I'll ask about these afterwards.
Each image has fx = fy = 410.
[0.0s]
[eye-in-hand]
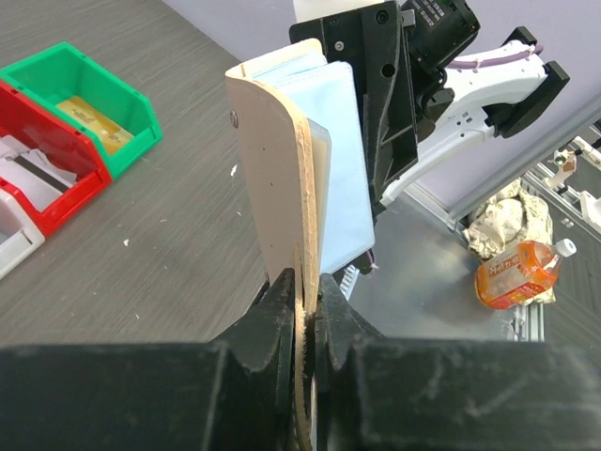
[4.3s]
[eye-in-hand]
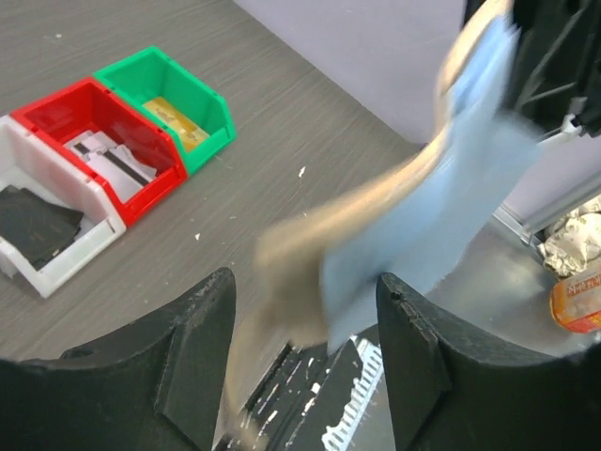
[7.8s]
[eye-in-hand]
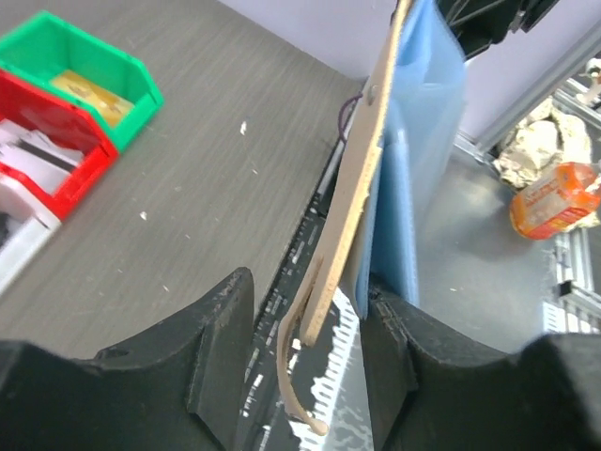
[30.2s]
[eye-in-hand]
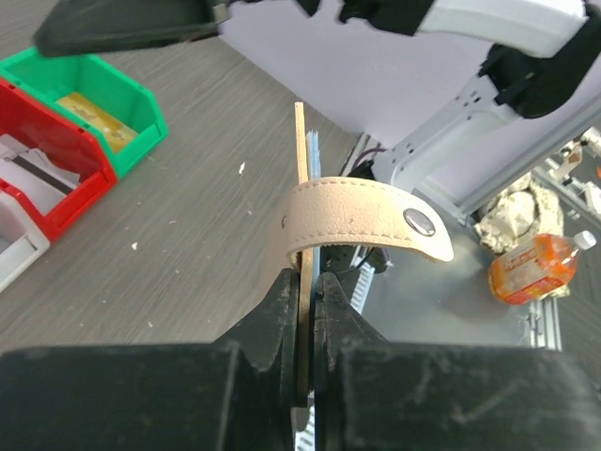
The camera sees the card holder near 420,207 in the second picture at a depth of 13 cm.
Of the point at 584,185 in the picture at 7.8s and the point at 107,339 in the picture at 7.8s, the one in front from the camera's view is the point at 107,339 in the picture at 7.8s.
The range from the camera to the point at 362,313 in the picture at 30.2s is 64 cm.
